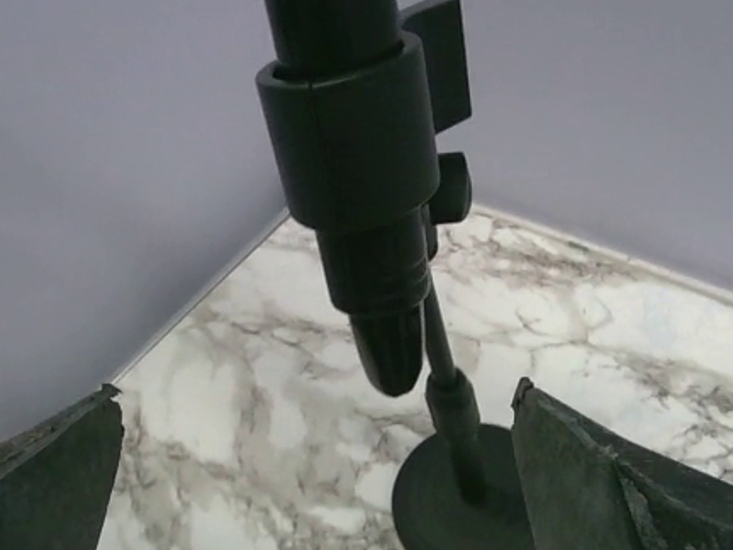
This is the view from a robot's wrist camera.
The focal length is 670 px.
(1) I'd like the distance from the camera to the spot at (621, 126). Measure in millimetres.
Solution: 469 mm
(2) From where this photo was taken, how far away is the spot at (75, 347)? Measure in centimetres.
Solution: 57.5 cm
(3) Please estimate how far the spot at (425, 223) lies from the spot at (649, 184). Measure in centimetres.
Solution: 33.4 cm
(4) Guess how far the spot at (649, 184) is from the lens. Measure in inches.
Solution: 19.2 in
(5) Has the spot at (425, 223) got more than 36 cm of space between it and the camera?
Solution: no
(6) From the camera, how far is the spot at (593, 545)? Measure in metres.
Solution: 0.103 m
